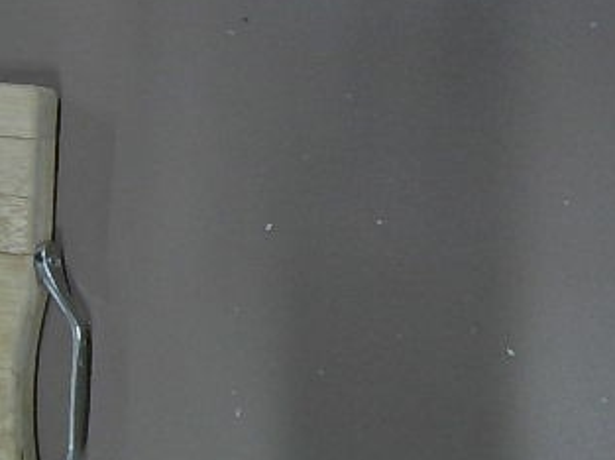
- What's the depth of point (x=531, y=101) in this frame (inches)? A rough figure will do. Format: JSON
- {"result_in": 13}
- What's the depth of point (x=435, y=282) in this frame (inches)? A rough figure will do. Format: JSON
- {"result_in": 13}
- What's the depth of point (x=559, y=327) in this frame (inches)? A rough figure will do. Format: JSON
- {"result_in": 13}
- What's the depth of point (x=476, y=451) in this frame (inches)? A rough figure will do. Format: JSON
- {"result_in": 13}
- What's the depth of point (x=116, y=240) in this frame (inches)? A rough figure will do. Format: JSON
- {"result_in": 15}
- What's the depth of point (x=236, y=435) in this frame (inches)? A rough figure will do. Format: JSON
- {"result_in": 14}
